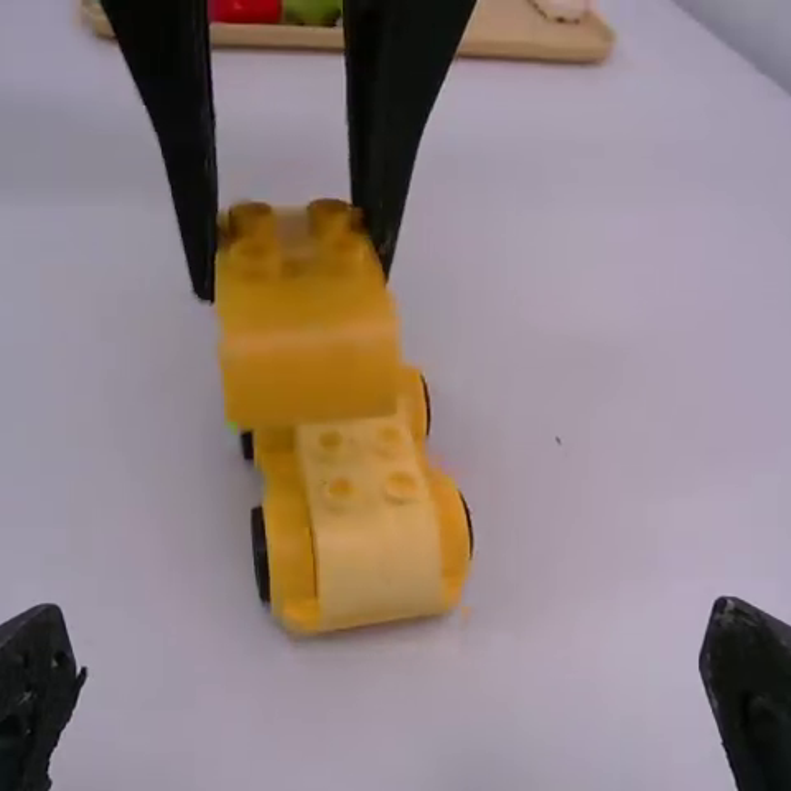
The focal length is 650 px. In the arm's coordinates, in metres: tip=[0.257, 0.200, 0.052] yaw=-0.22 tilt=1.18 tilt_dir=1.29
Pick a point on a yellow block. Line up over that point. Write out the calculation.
Yellow block: at (308, 353)
Spot straight below the gripper: (336, 775)
Gap right in the image ~ -0.015 m
Gap up in the image ~ 0.046 m
Image right, in the arm's axes = (cos(yaw), sin(yaw)) = (cos(-0.22), sin(-0.22)) = (0.976, -0.218)
Image up, in the arm's axes = (-sin(yaw), cos(yaw)) = (0.218, 0.976)
Move = gap right * image right + gap up * image up = -0.015 * (0.976, -0.218) + 0.046 * (0.218, 0.976) = (-0.005, 0.048) m
Goal = tip + move = (0.257, 0.200) + (-0.005, 0.048) = (0.252, 0.248) m
Distance to move = sqrt((-0.005)**2 + 0.048**2) = 0.048 m
Already lined up (within 0.02 m)? 0.048 >= 0.02, so no
